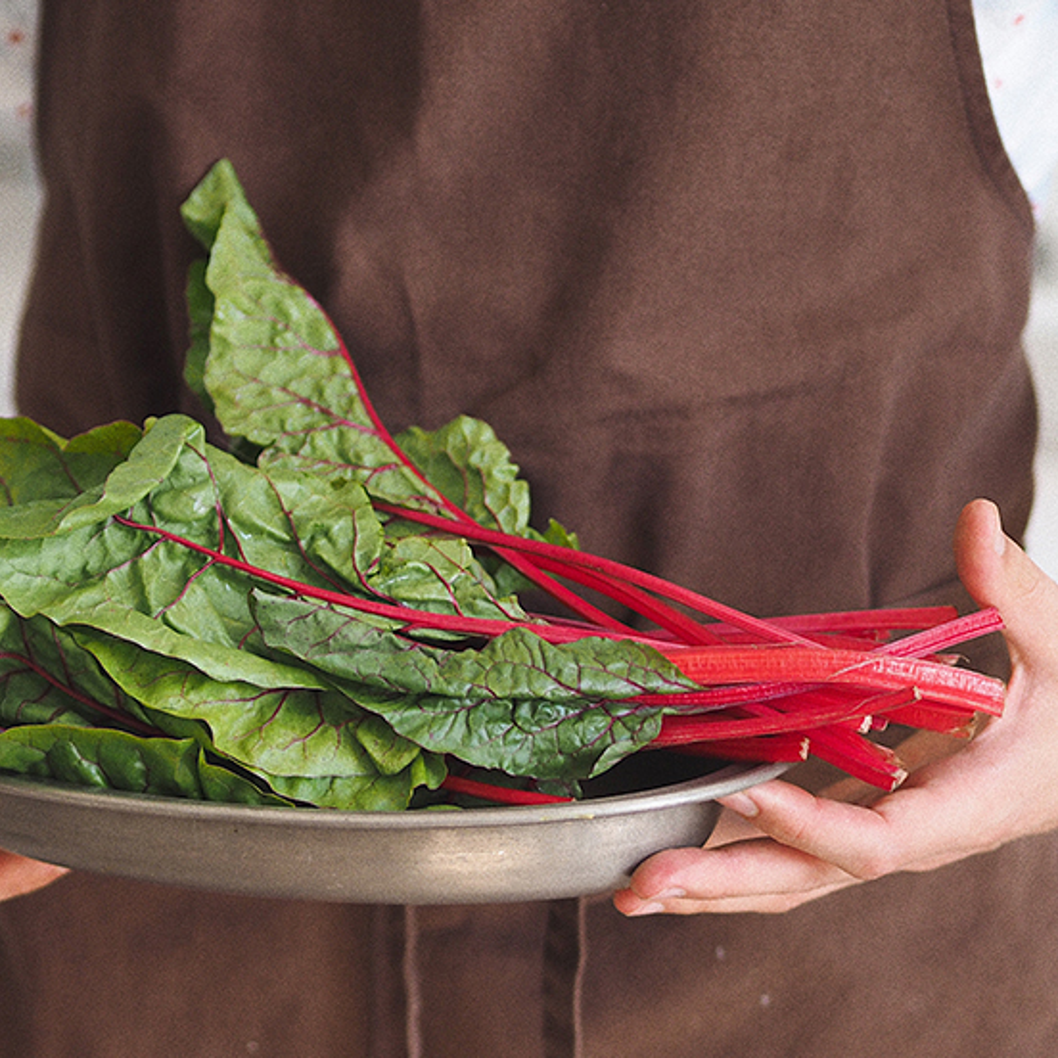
From where the picture was taken, the spot at pixel (554, 432) is about 83.0 cm away.
Of the chard leaf near (462, 669) and the spot at pixel (664, 96), nearest the camera position is the chard leaf near (462, 669).
The distance from the metal tray near (340, 834) to the bunch of chard near (315, 604) is 10.0 cm.
Measured from the camera, the spot at pixel (1001, 273) is 83.7 cm away.
Checking the spot at pixel (765, 399) against the metal tray near (340, 834), the one with less depth is the metal tray near (340, 834).
Along the camera's viewing axis, the bunch of chard near (315, 604) is 68.1 cm out.
